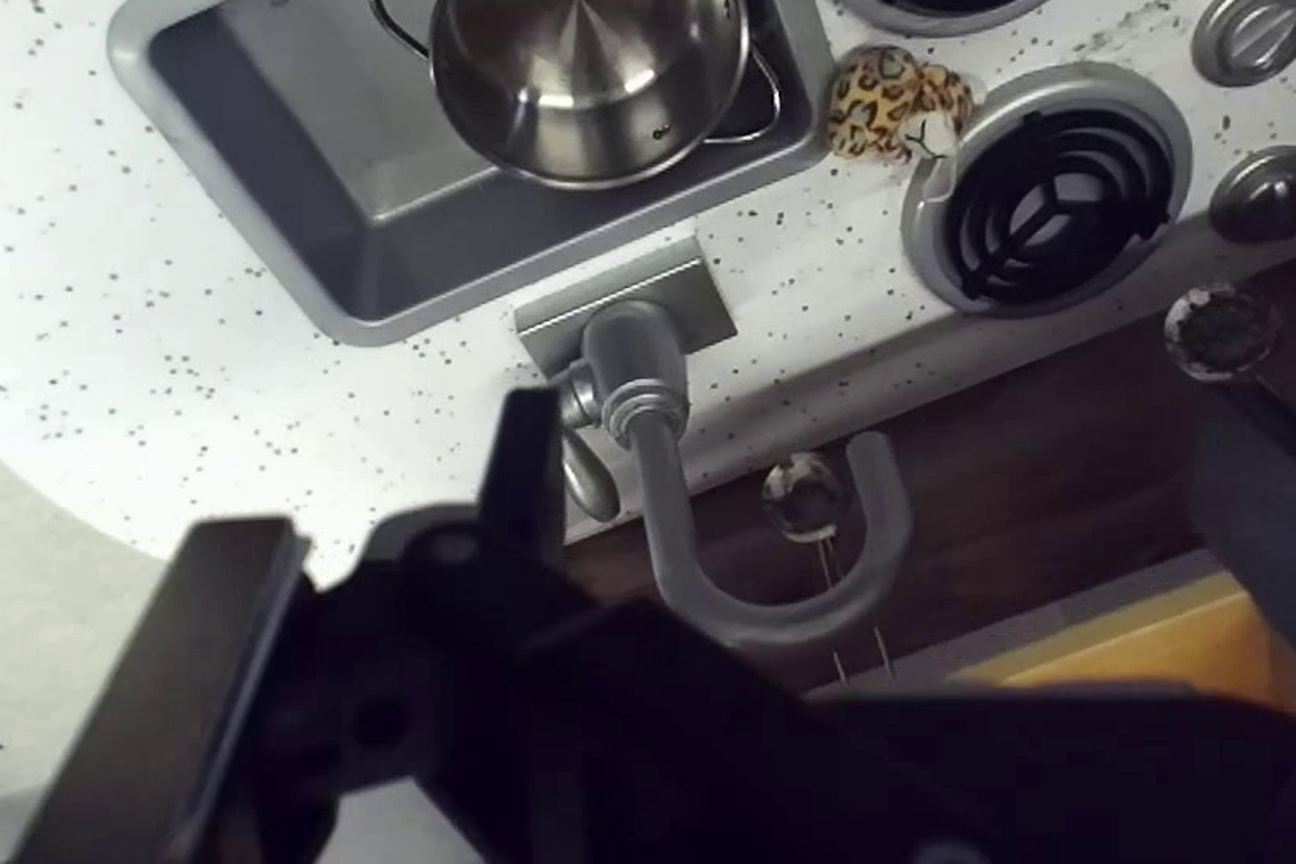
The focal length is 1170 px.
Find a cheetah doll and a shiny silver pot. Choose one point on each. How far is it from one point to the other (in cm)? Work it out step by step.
Cheetah doll: at (884, 107), depth ≈ 47.8 cm
Shiny silver pot: at (591, 37), depth ≈ 48.9 cm
Difference across the image ≈ 12.5 cm
Depth difference = 48.9 - 47.8 = 1.1 cm
Total distance = √(difference across the image² + depth difference²) = √(12.5² + 1.1²) = 12.5 cm
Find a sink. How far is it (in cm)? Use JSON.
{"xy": [304, 107], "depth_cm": 53.9}
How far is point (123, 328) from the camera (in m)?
0.517
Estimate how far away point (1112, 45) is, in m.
0.504
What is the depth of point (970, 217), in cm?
53.3
